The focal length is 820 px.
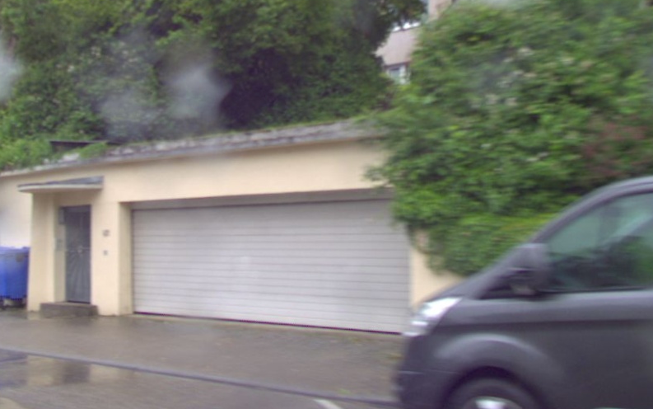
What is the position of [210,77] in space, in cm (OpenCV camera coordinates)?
(-273, -288, 1917)

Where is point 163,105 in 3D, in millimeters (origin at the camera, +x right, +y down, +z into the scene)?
(-3883, -2296, 19231)

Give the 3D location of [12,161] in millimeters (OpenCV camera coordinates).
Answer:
(-7200, -978, 18119)

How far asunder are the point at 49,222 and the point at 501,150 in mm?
10199

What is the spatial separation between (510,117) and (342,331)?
4.47 m

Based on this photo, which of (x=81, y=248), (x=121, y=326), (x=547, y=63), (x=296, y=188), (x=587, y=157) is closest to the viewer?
(x=587, y=157)

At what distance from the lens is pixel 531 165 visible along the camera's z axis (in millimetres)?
10113

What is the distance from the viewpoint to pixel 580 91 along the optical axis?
10.5 meters

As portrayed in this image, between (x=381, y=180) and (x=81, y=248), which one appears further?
(x=81, y=248)

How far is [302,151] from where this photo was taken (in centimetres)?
1289

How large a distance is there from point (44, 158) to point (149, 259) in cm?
400

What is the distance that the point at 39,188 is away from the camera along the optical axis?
17356mm

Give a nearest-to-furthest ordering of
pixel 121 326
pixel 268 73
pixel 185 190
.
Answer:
pixel 185 190, pixel 121 326, pixel 268 73

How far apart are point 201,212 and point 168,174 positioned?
0.92m

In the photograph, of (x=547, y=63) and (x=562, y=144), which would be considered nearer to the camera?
(x=562, y=144)

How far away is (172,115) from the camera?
62.8 feet

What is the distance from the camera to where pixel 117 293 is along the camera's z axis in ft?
51.0

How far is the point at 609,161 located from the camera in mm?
9790

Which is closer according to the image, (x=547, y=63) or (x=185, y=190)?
(x=547, y=63)

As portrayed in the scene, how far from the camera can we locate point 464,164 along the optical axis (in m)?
10.1

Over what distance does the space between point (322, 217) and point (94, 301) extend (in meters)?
5.38

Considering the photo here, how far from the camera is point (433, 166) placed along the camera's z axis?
33.6 ft

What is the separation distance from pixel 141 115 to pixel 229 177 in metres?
5.44
